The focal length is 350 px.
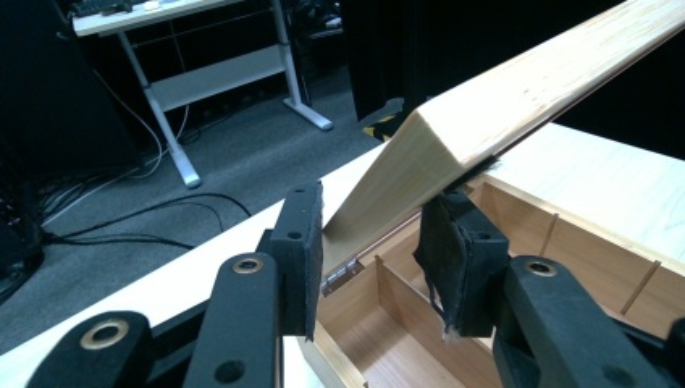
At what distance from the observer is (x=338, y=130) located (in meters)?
1.962

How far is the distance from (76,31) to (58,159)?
74.6cm

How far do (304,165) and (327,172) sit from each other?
0.455ft

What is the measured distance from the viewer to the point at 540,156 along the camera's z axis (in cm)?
48.1

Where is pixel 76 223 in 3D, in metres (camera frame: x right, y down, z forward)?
(-1.174, 0.130, 1.535)

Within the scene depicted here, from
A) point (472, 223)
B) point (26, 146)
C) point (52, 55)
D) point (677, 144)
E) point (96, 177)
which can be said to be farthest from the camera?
point (96, 177)

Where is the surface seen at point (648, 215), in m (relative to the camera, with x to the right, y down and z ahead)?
(0.331, 0.023, 0.376)

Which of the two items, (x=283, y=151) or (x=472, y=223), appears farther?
(x=283, y=151)

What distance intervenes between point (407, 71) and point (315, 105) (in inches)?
33.38

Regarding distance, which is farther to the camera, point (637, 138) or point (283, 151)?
point (283, 151)

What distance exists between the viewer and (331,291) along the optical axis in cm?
26.4

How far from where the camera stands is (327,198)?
47.1cm

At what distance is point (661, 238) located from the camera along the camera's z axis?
0.351 meters

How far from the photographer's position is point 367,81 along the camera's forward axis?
1712mm

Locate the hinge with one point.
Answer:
(343, 275)

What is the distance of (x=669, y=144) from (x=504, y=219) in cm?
69.5

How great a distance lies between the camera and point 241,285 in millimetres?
63

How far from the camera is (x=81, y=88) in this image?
142.1 cm
